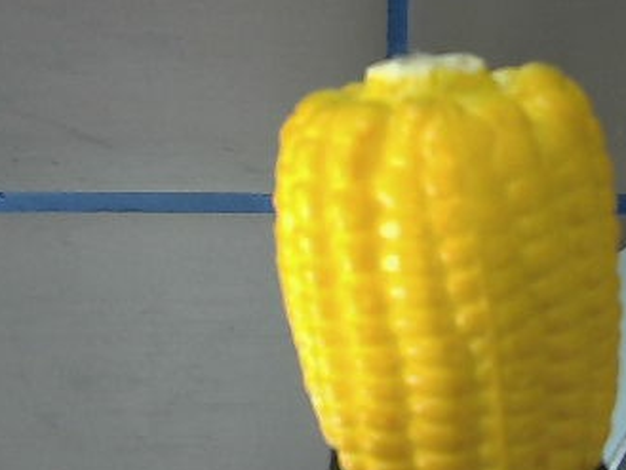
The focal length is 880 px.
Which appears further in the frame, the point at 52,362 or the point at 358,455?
the point at 52,362

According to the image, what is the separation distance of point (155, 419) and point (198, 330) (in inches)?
2.09

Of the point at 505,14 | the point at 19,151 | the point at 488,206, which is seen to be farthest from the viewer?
the point at 19,151

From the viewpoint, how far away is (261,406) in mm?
459

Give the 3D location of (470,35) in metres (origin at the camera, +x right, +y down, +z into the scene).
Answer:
(0.074, -0.094, 0.405)

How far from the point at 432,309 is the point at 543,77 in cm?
3.7

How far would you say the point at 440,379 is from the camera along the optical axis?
11.6cm

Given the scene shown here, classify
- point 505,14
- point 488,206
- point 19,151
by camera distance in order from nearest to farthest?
1. point 488,206
2. point 505,14
3. point 19,151

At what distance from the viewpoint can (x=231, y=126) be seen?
1.388 ft

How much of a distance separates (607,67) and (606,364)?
31.2 cm

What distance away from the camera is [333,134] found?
0.116 metres

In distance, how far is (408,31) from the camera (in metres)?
0.406

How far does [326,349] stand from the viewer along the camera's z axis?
0.123 meters

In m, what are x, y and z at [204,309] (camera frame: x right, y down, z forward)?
(-0.053, 0.036, 0.447)

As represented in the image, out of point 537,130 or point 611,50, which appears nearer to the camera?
point 537,130

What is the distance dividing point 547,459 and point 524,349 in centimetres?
1.8

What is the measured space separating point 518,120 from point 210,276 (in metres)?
0.338

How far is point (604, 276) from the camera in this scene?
12.2cm

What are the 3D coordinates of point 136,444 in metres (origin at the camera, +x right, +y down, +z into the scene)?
(-0.089, 0.105, 0.468)

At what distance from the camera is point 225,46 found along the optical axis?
41.3 centimetres

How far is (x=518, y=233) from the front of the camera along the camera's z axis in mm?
114

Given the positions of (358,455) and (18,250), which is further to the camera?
(18,250)

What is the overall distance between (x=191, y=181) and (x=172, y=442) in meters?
0.136
